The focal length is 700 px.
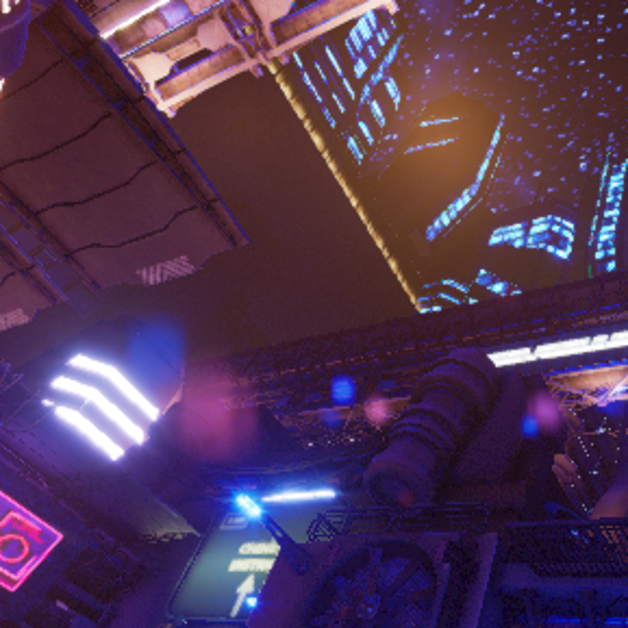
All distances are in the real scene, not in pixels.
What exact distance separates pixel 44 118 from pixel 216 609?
69.0 feet

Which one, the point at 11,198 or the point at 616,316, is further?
the point at 616,316

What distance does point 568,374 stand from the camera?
155 ft

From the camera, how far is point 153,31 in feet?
55.4

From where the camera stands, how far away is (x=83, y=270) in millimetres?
14326

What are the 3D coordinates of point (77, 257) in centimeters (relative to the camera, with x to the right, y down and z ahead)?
(-416, -87, 1419)

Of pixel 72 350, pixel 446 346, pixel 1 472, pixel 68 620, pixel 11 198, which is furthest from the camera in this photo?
pixel 72 350

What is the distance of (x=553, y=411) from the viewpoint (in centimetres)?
3215

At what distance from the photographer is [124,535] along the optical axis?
31.1m

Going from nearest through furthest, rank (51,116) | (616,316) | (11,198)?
(51,116)
(11,198)
(616,316)

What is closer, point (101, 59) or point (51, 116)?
point (101, 59)

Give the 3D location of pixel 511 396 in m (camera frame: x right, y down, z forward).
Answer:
(8.81, 3.73, 29.49)

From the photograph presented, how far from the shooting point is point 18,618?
1120 inches

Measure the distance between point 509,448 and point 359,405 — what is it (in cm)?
3064

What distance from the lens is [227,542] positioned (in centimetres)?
3011

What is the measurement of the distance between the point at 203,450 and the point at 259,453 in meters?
4.03

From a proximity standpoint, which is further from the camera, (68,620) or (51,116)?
(68,620)

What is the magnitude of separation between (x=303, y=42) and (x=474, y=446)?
15.0 m

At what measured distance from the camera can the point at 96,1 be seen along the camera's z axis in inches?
601

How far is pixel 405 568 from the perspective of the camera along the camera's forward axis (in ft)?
55.0

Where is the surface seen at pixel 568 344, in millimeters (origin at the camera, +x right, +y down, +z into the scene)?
(18992, 2358, 49267)

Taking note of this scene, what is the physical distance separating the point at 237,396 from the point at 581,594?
5808 cm

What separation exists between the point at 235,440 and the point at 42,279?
84.4ft
